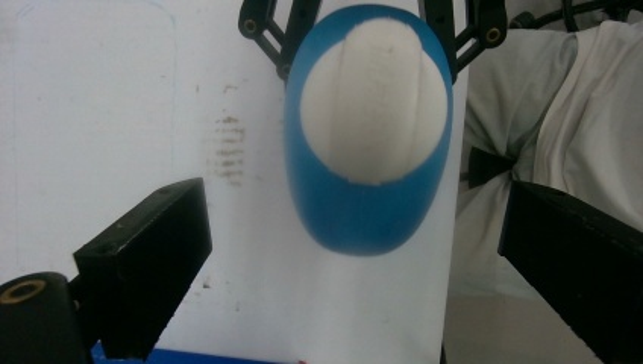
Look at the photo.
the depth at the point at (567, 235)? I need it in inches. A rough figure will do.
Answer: Roughly 3 in from the viewpoint.
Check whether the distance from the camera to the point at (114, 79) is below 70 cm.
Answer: yes
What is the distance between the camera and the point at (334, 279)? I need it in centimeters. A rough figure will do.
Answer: Estimated at 35 cm.
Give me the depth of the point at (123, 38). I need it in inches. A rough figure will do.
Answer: About 14 in from the camera.
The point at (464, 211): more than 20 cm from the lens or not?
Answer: yes
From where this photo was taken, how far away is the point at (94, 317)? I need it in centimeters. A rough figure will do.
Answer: It's roughly 7 cm from the lens.
